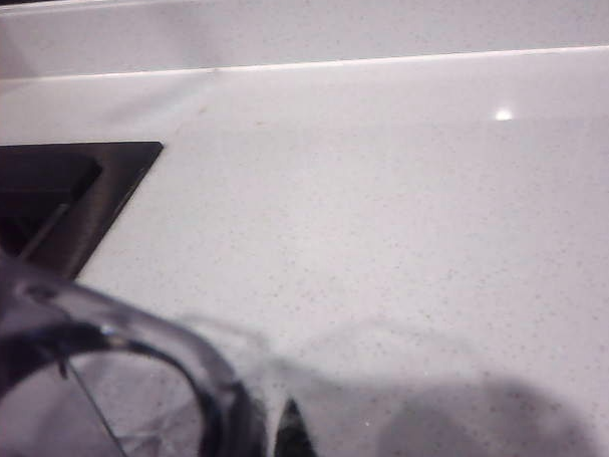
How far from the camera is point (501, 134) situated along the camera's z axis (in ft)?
0.812

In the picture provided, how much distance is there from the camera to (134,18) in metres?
0.341

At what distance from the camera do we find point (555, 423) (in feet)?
0.424

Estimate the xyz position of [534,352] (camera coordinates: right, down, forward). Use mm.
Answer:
(75, 40, 147)

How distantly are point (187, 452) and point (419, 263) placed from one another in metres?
0.107

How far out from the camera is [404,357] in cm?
15.2

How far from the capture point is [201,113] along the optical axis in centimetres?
30.9

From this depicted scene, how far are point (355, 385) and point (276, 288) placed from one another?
0.172 feet

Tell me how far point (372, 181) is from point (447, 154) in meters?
0.045

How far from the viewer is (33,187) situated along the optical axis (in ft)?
0.815

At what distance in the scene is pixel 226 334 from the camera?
0.553 ft

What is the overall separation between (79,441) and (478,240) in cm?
16.2

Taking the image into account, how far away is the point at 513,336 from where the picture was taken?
0.152 metres

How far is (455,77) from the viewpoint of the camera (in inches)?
12.01

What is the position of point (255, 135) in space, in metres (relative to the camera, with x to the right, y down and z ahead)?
(-0.030, -0.057, 0.280)

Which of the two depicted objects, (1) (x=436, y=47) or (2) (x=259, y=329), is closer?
(2) (x=259, y=329)

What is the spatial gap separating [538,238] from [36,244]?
22.2 centimetres

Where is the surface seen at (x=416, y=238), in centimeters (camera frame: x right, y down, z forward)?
(4.8, 0.4, 19.4)

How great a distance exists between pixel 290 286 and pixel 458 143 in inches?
5.09

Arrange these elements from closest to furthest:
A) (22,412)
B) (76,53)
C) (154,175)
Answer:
1. (22,412)
2. (154,175)
3. (76,53)

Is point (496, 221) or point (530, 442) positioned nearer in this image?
point (530, 442)

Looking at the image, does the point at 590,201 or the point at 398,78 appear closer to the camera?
the point at 590,201

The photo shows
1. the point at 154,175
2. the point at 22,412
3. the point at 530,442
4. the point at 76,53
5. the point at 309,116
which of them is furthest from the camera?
the point at 76,53
